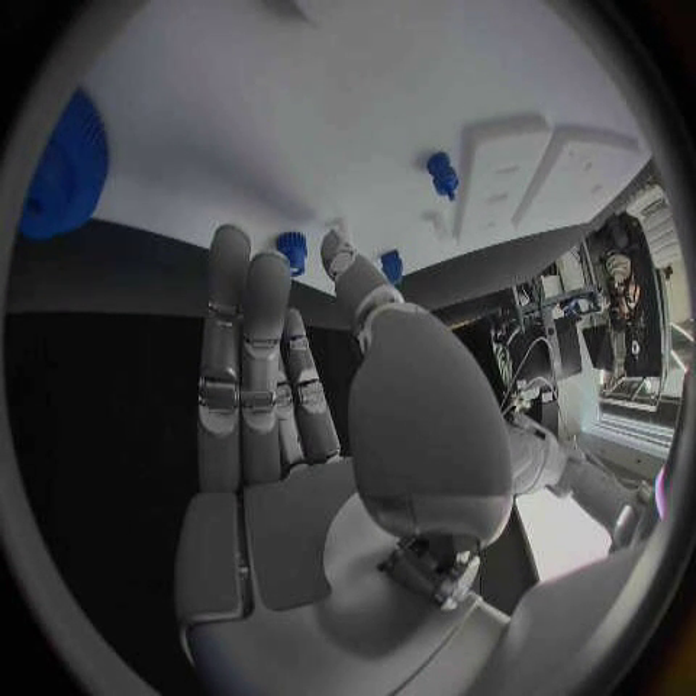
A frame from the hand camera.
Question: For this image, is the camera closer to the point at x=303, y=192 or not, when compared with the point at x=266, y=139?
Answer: No

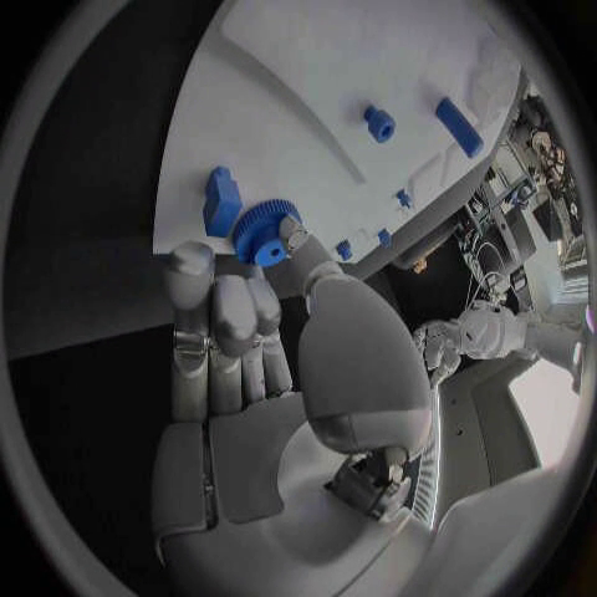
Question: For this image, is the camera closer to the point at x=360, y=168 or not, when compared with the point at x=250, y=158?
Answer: No

